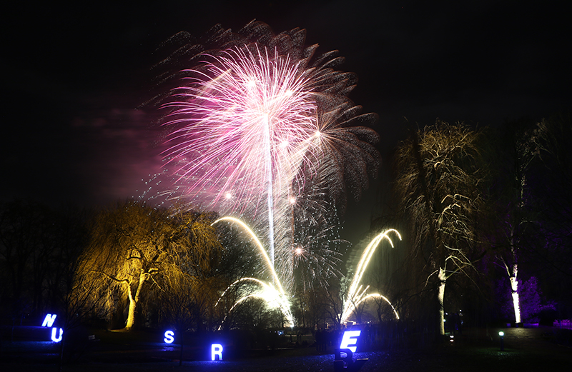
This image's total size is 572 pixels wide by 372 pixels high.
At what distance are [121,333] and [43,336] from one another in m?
5.08

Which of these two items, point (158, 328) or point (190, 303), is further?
point (158, 328)

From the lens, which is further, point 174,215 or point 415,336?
point 174,215

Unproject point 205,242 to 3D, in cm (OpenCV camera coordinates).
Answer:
(-601, 422, 3198)

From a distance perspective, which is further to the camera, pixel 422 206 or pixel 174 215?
pixel 174 215

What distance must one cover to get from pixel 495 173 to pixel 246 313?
17024 mm

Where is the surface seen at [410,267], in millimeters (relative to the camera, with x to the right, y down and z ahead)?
(5570, 3639, 19125)

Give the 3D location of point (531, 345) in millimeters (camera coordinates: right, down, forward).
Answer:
(9568, 6239, 16688)

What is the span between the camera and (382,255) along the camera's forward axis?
2045 centimetres

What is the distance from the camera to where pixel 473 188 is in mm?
19203

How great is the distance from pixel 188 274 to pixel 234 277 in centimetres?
1203

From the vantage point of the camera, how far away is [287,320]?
38.5 meters

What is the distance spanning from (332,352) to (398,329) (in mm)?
3718

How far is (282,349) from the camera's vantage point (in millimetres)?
23188

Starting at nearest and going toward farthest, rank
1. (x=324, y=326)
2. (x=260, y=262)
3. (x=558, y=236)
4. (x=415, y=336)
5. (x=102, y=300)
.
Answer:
(x=558, y=236)
(x=415, y=336)
(x=102, y=300)
(x=324, y=326)
(x=260, y=262)

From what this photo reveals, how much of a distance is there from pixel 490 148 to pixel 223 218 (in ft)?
76.7

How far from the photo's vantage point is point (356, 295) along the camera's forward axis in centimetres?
3588

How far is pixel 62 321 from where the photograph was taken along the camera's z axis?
46.4 feet

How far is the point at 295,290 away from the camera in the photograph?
4481cm

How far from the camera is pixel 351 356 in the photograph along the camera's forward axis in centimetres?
1280

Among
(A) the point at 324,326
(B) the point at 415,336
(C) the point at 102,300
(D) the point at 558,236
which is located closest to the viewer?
(D) the point at 558,236

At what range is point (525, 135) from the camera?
75.8 feet

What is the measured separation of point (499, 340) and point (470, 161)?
7.85 metres
